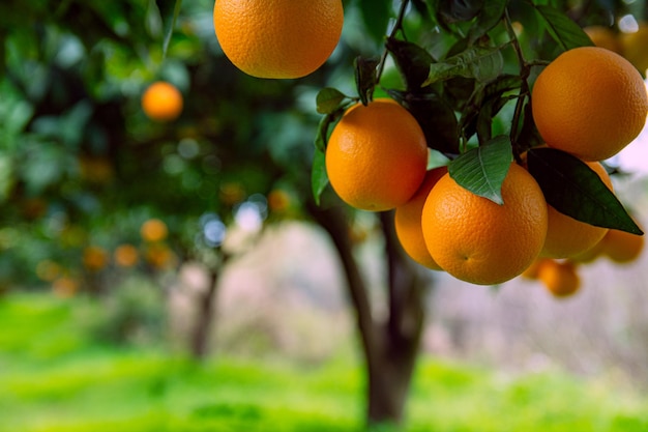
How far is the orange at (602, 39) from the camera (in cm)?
69.3
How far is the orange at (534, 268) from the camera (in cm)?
84.4
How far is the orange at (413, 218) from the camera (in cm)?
44.1
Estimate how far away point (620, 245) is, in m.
0.645
